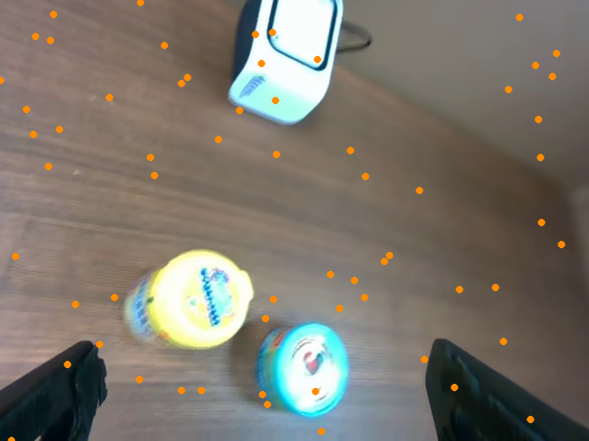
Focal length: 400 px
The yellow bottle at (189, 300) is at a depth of 218mm.
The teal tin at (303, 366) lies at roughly 319mm from the camera.
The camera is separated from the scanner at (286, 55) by 363mm.
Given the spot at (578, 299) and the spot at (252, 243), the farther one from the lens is the spot at (578, 299).
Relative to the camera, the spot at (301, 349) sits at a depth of 321mm.
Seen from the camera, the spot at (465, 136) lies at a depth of 666mm.
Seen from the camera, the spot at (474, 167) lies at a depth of 654mm.
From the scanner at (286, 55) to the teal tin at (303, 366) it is 272mm.
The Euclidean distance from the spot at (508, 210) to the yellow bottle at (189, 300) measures 627mm.
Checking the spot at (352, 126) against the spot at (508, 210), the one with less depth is the spot at (352, 126).
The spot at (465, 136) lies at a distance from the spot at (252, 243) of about 465mm.
